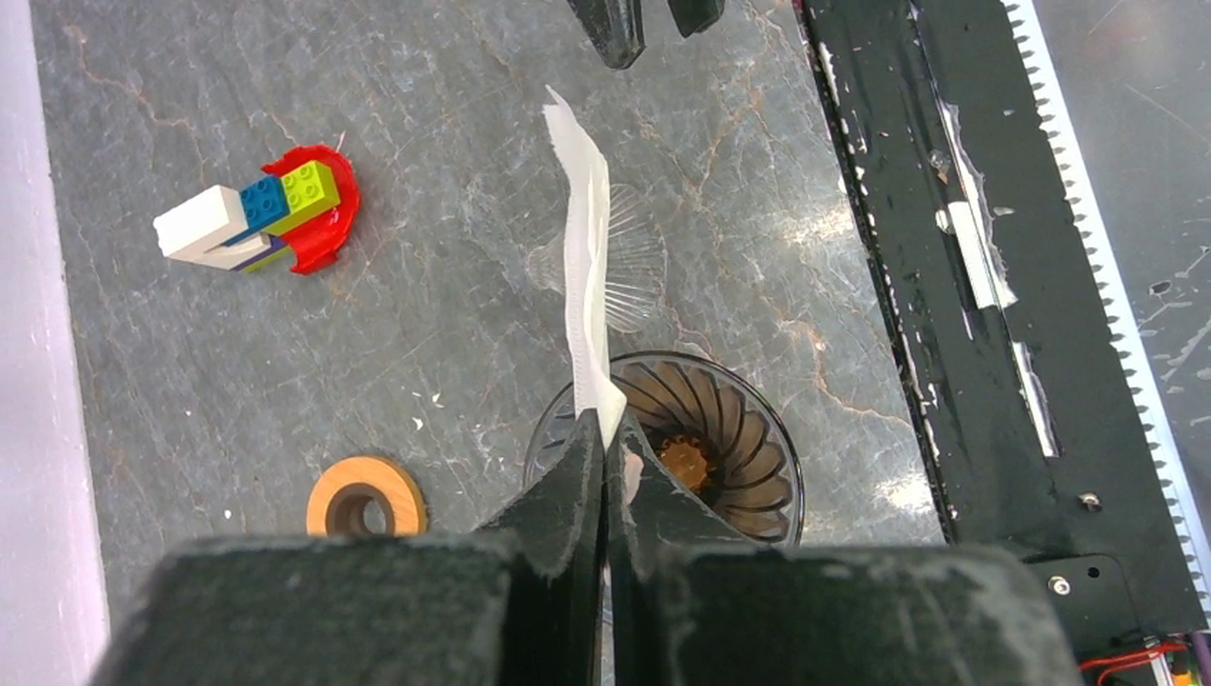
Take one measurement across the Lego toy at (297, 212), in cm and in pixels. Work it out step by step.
Physical size ≈ 14.2 cm
Edges: (192, 262), (355, 186)
Size in pixels = √((355 - 192)² + (262 - 186)²) = 180 px
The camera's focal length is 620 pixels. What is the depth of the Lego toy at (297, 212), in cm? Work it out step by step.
Distance from the camera = focal length × physical size / size in pixels = 620 × 14.2 / 180 = 48.9 cm
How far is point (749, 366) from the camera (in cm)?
42.4
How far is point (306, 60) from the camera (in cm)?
53.4
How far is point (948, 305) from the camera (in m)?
0.393
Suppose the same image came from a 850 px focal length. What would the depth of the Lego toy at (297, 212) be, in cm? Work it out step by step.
Distance from the camera = focal length × physical size / size in pixels = 850 × 14.2 / 180 = 67.1 cm
